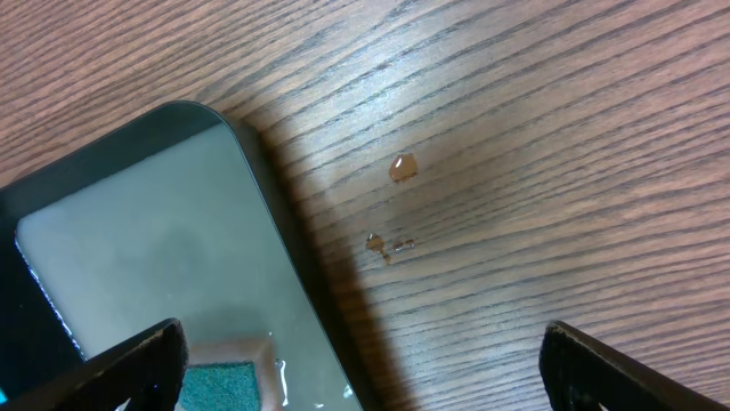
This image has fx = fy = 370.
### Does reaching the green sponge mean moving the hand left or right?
left

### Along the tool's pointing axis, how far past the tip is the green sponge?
about 64 millimetres

